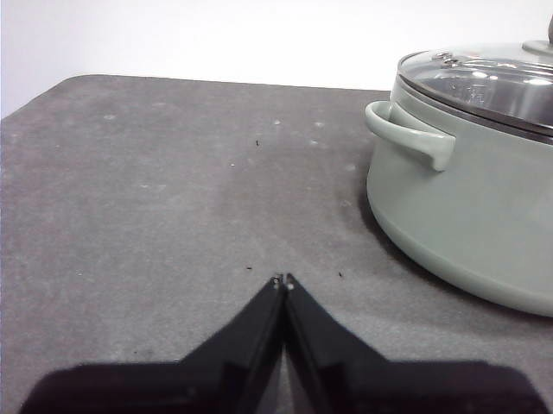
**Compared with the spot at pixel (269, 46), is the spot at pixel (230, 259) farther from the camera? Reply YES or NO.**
NO

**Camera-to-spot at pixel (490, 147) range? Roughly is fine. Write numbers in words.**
Two hundred thirty-two millimetres

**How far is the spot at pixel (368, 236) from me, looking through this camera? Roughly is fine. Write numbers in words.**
Three hundred fifty-five millimetres

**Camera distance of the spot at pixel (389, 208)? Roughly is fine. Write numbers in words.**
Three hundred fifteen millimetres

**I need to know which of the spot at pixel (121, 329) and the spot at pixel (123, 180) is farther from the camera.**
The spot at pixel (123, 180)

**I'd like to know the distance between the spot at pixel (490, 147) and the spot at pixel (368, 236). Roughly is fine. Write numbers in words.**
One hundred forty-five millimetres

